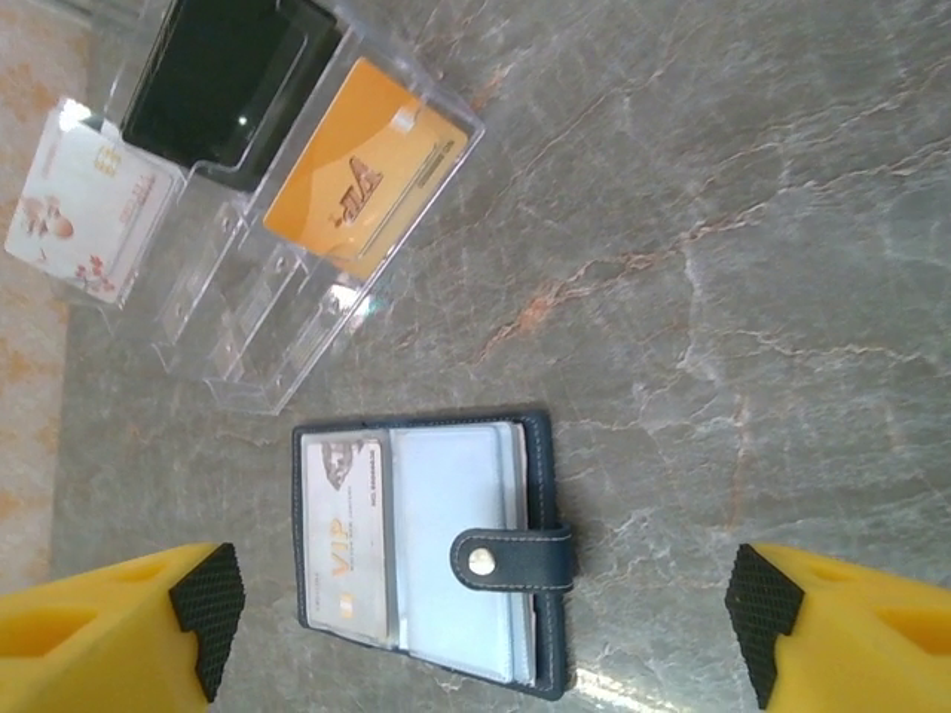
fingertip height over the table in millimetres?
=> 115
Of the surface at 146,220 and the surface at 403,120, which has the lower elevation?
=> surface at 403,120
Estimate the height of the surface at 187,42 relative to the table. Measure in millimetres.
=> 93
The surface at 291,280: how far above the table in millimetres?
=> 20
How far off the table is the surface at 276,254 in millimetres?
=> 32
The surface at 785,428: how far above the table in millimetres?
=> 0
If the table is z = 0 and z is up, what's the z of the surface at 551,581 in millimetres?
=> 18
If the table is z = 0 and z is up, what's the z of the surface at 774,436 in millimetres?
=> 0
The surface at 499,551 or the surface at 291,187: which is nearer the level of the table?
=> surface at 499,551
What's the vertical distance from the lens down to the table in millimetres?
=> 190
